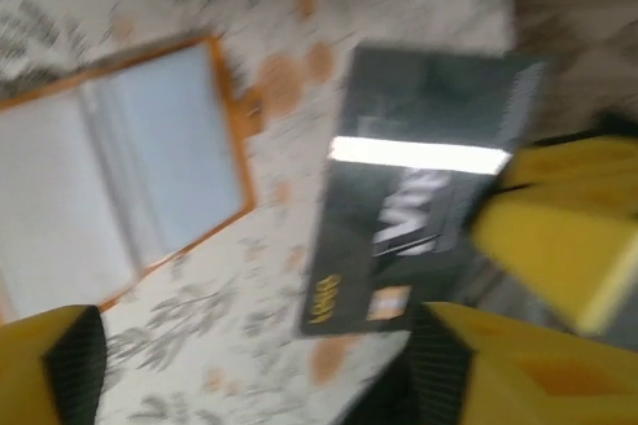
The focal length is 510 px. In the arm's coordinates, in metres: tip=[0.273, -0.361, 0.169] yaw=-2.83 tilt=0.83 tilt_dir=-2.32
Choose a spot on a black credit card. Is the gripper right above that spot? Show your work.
Black credit card: at (419, 180)
Where the gripper would land: (6, 211)
Error right in the picture: about 0.057 m
Error up in the picture: about 0.021 m
Picture right, in the arm's axes = (cos(yaw), sin(yaw)) = (cos(-2.83), sin(-2.83)) = (-0.952, -0.307)
Picture up, in the arm's axes = (-sin(yaw), cos(yaw)) = (0.307, -0.952)
Move = error right * picture right + error up * picture up = 0.057 * (-0.952, -0.307) + 0.021 * (0.307, -0.952) = (-0.048, -0.037) m
Goal = tip + move = (0.273, -0.361) + (-0.048, -0.037) = (0.225, -0.398) m
Distance to move = sqrt((-0.048)^2 + (-0.037)^2) = 0.061 m
Lined up (within 0.02 m)? 0.061 >= 0.02, so no
